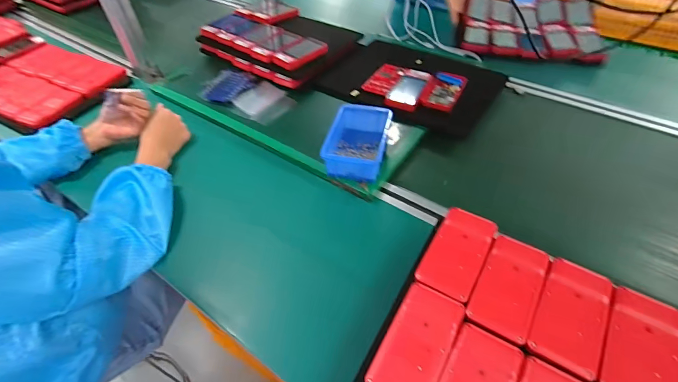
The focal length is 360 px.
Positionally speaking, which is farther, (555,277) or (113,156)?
(113,156)

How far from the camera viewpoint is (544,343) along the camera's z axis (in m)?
0.356

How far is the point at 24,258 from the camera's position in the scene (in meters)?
0.392

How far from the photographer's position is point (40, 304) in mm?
427

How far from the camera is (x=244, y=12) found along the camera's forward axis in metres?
0.974

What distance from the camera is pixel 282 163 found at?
2.076ft

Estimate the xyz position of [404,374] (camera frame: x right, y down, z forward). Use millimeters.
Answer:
(64, 178, 349)

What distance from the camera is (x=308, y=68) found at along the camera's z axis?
810mm

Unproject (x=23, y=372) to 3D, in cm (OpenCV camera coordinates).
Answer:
(-45.2, 26.0, 51.2)

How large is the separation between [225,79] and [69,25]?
91.0cm

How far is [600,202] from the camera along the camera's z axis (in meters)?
0.789

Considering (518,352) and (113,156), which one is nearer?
(518,352)

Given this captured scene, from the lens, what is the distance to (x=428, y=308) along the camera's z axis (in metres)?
0.384

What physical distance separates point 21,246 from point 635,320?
654mm

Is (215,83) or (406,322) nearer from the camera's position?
(406,322)

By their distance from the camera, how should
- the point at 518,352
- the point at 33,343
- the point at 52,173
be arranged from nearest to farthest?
1. the point at 518,352
2. the point at 33,343
3. the point at 52,173

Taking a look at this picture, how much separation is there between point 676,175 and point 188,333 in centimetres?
128.6

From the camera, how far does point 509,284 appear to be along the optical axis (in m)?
0.403

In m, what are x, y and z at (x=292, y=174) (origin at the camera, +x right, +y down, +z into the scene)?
(-0.080, -0.029, 0.621)

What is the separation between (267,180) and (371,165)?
180mm

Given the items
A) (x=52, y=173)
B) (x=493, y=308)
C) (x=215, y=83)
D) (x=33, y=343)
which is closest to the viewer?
(x=493, y=308)

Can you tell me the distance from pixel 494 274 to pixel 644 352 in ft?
0.489

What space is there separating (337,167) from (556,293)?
1.158 ft
